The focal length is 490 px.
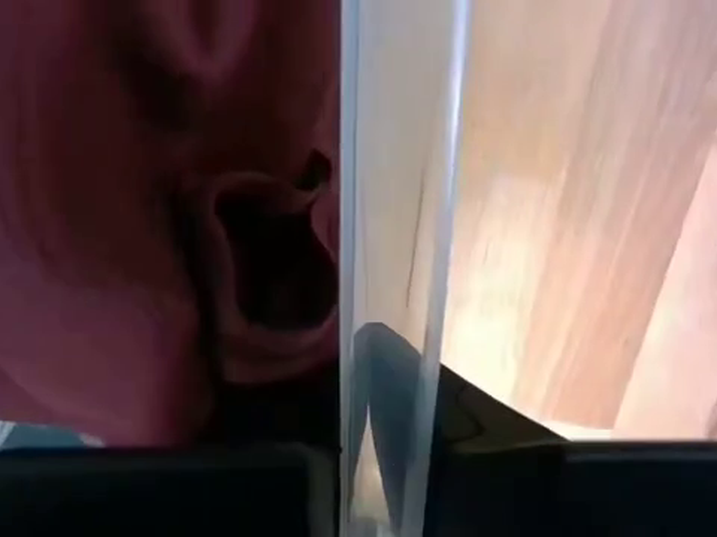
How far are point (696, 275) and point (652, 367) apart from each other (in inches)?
1.67

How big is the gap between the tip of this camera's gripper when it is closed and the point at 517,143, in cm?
11.8

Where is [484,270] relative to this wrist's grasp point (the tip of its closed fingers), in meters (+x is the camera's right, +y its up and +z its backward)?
(0.051, 0.018, -0.098)

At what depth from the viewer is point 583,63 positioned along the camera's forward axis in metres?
0.177

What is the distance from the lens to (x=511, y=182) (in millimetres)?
193

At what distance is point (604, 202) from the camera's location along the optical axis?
191mm

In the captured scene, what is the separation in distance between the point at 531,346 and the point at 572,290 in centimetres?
3.0

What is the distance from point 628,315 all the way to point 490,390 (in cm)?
6.5

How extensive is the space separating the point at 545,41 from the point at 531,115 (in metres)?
0.025

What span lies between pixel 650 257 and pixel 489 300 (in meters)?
0.062

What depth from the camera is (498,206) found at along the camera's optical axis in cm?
19.7

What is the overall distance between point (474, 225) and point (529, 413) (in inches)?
3.66

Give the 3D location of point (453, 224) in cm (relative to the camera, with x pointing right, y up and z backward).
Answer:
(3.8, 1.8, -20.2)

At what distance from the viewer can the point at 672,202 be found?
18.7 centimetres

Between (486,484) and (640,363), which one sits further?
(640,363)

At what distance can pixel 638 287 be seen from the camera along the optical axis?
199mm

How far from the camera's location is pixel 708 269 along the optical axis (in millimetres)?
192

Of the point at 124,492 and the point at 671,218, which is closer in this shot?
the point at 124,492

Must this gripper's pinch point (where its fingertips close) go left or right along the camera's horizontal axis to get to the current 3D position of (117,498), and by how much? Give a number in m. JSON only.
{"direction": "left", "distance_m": 0.019}

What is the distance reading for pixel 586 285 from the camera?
7.98 inches

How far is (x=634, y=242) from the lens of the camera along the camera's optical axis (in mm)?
194

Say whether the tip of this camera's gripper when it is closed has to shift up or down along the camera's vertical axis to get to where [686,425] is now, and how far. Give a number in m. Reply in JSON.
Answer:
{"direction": "down", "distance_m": 0.048}

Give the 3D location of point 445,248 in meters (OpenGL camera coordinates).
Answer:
(0.036, 0.008, -0.204)

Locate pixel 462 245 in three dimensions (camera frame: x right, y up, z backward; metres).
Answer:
(0.043, 0.010, -0.205)

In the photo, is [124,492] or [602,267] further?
[602,267]
